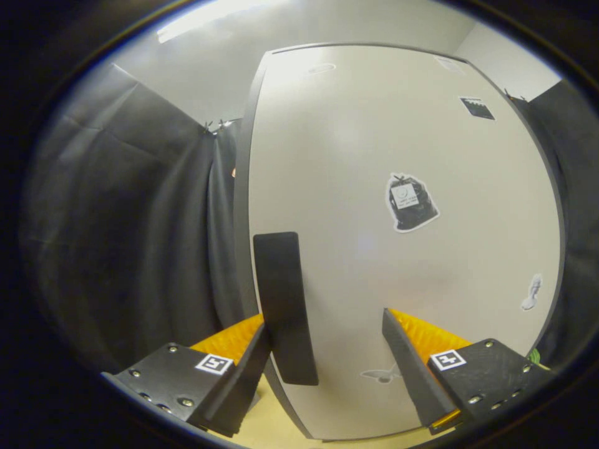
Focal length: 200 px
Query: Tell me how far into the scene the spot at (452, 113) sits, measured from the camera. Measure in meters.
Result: Roughly 0.137 m.
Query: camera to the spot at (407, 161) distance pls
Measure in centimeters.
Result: Roughly 14.3 cm.
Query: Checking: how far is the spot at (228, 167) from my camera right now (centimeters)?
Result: Roughly 90.7 cm.
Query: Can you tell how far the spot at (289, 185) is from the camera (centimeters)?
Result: Roughly 16.4 cm.
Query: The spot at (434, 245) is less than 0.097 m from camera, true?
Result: Nope.
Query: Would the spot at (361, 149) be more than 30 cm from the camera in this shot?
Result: Nope.
